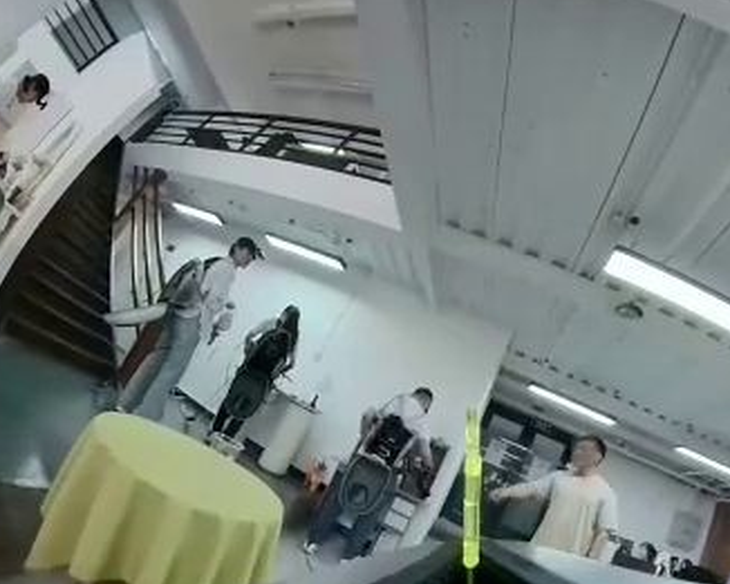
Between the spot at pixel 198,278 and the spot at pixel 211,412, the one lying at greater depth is the spot at pixel 211,412.
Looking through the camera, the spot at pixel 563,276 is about 2.32 meters away.
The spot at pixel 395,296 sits 4.05 meters from the camera.
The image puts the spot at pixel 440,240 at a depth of 2.78 meters.
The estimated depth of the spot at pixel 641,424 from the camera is 3.08 meters.
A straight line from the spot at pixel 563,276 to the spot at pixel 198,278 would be 2.83 meters long.
